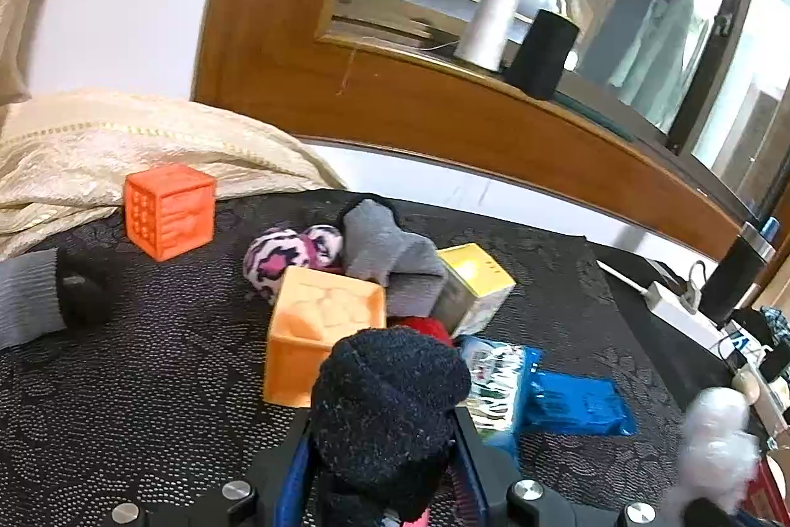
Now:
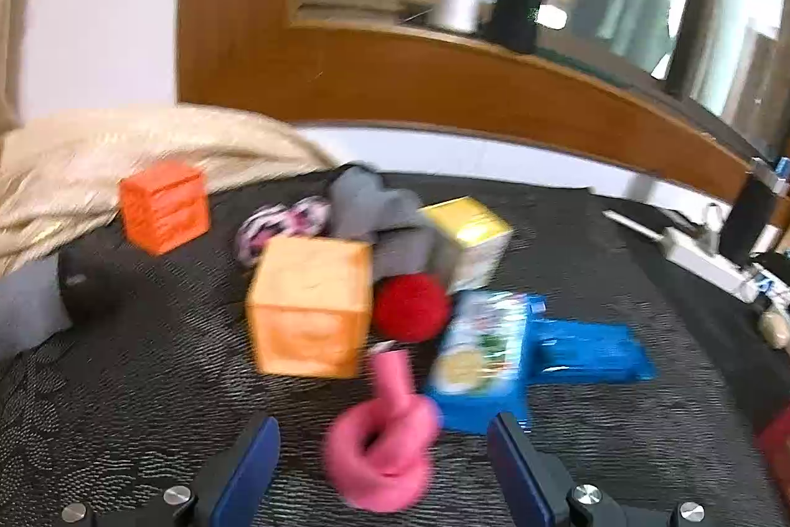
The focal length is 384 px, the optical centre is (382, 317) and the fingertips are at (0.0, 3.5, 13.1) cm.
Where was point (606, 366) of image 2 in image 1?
[591, 420]
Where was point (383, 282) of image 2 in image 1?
[394, 324]
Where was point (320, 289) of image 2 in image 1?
[336, 329]
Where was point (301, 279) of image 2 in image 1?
[319, 316]
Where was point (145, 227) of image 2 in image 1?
[149, 230]
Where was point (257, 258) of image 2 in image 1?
[267, 282]
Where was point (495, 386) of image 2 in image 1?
[493, 436]
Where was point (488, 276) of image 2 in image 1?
[486, 322]
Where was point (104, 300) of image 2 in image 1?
[101, 305]
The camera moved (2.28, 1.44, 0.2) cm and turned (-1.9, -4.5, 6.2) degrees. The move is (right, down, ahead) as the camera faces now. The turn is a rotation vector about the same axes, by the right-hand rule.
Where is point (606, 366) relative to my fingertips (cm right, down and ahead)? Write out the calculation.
In image 1: (591, 420)
Lens distortion: too large to triangulate
Depth by eye: about 21.1 cm
Right of the camera: about 14.0 cm
Down from the camera: about 3.1 cm
Offset = (right, down, depth) - fingertips = (14.0, 3.1, 21.1) - (0.0, 3.5, 13.1) = (14.0, -0.4, 8.0) cm
Between the fingers? no
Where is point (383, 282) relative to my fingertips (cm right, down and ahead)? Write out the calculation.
In image 1: (394, 324)
Lens distortion: small
Without the rotation = (394, 324) rotated by (1.9, 4.5, -6.2) degrees = (424, 308)
Parallax in x = 424 - 383 = 41 px
Pixels from centre = 424 - 382 = 42 px
Depth = (focal length * move right - pixels from centre * move ahead) / parallax = (384 * 2.28 - 42 * 0.2) / 41 = (875.52 - 8.4) / 41 = 867.12 / 41 = 21.1 cm
Right of the camera = (x - centre x) * depth / focal length = (383 - 382) * 21.1 / 384 = 0.1 cm
Down from the camera = (y - centre y) * depth / focal length = (282 - 317) * 21.1 / 384 = -1.9 cm
Offset = (right, down, depth) - fingertips = (0.1, -1.9, 21.1) - (0.0, 3.5, 13.1) = (0.1, -5.4, 8.0) cm
Between the fingers? no
